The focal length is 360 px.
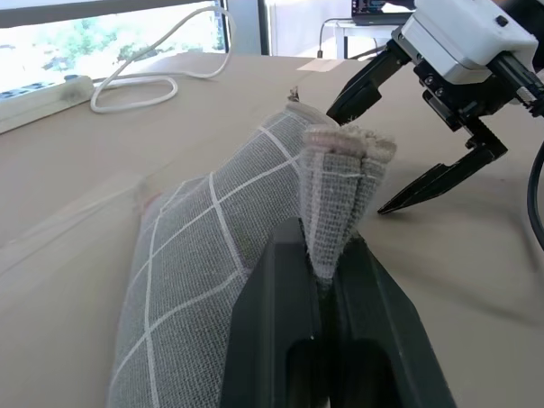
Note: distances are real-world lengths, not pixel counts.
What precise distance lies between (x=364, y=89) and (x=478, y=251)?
12.2 centimetres

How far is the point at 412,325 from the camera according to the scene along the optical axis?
0.060 metres

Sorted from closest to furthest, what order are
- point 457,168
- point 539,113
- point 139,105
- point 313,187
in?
1. point 313,187
2. point 539,113
3. point 457,168
4. point 139,105

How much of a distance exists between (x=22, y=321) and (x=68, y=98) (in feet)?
1.303

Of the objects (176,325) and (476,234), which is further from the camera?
(476,234)

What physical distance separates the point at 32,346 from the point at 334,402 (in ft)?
0.533

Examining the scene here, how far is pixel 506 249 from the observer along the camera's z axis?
7.83 inches

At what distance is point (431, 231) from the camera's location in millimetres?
216

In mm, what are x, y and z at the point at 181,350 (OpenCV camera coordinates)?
(-23, 38, 92)

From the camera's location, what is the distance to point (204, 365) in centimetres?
8.7

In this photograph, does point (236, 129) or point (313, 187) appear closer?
point (313, 187)

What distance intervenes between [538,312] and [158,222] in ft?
0.584

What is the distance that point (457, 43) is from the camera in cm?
16.1

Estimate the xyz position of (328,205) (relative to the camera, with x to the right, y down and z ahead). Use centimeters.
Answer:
(1.0, 0.0, 6.4)

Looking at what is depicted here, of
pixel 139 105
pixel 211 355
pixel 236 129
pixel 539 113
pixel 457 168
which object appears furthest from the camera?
pixel 139 105

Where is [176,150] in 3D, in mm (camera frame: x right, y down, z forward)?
(-93, -52, 347)

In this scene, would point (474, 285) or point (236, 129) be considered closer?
point (474, 285)

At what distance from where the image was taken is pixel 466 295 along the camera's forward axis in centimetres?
17.4

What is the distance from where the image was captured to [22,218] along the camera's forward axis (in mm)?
261

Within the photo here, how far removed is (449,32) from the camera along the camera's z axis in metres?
0.162

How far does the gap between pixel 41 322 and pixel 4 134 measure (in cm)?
35.1

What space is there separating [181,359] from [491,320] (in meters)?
0.144

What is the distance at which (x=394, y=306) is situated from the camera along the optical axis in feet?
0.202
